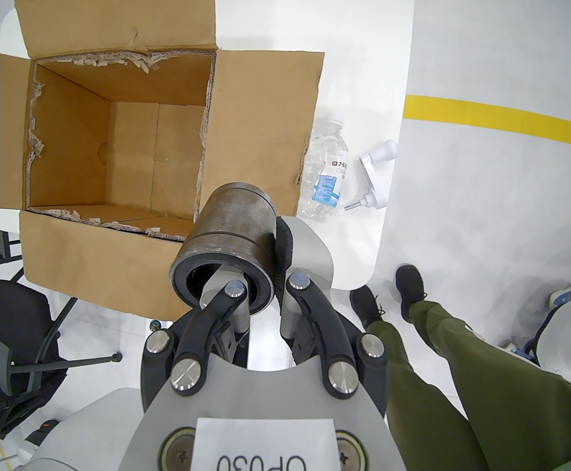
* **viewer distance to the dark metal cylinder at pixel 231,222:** 4.3 in
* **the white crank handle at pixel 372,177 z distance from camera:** 13.9 in
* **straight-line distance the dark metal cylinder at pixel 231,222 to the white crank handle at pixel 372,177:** 12.5 in
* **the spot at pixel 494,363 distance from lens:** 16.6 in
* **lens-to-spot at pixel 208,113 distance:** 9.8 in
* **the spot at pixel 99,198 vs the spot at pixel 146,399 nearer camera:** the spot at pixel 146,399
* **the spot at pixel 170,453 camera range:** 1.8 in
